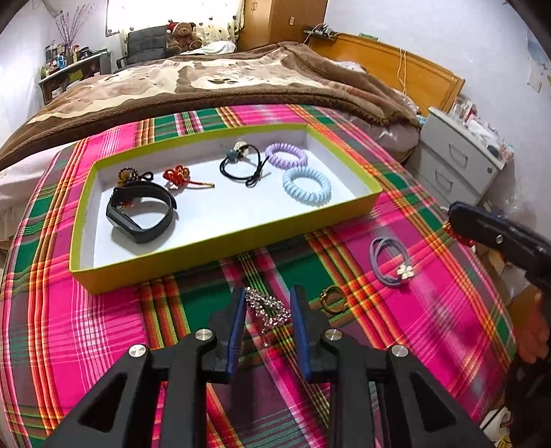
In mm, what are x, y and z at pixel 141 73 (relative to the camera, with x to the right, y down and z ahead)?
(-729, -853, 856)

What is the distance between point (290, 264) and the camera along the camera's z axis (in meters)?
0.17

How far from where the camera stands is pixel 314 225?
19.0 centimetres

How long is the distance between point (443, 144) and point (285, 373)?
3.234ft

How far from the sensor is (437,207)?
0.889 feet

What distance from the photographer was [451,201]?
0.73 metres

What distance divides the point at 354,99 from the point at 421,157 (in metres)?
0.44

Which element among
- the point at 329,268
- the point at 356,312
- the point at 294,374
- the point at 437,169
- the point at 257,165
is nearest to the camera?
the point at 294,374

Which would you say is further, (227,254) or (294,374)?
(227,254)

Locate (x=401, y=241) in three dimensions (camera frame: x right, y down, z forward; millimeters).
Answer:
(135, 17, 210)

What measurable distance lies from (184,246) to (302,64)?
5.014 ft

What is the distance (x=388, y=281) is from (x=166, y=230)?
0.20 metres

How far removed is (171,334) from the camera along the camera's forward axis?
120 mm

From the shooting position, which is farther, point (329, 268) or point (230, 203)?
point (230, 203)

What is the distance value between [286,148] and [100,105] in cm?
71.4

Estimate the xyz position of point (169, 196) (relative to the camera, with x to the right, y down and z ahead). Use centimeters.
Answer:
(-9.0, -2.4, 17.4)

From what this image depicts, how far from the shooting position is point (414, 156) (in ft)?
2.75

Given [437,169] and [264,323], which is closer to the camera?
[264,323]

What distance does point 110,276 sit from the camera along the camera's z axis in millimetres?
117

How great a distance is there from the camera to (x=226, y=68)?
96.8 centimetres

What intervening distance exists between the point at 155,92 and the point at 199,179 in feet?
2.05

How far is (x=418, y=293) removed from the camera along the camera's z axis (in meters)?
0.17

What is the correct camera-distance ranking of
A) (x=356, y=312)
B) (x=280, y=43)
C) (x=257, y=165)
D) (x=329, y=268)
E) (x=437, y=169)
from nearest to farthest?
1. (x=356, y=312)
2. (x=329, y=268)
3. (x=257, y=165)
4. (x=437, y=169)
5. (x=280, y=43)
